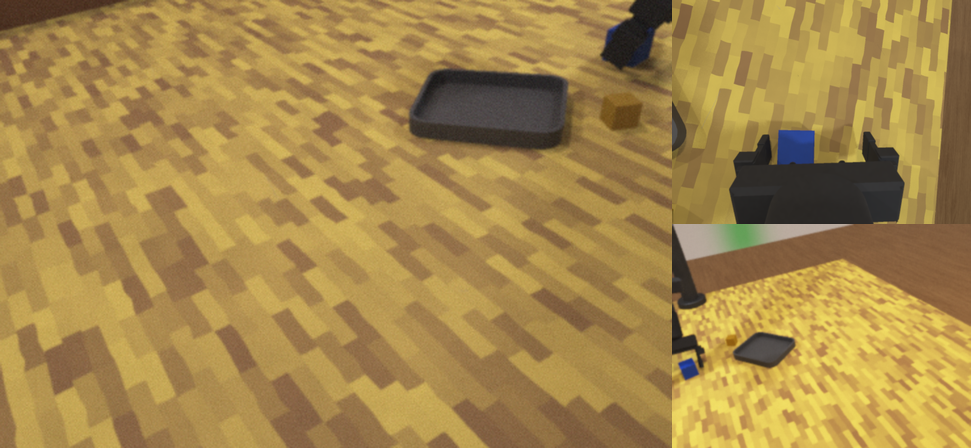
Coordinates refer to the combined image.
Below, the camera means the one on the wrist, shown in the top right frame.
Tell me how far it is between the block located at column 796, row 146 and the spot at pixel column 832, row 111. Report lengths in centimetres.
6 cm
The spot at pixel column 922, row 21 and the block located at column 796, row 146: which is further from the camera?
The spot at pixel column 922, row 21
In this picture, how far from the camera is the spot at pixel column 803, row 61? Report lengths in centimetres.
20 cm
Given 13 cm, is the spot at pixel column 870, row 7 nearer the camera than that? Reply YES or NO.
NO
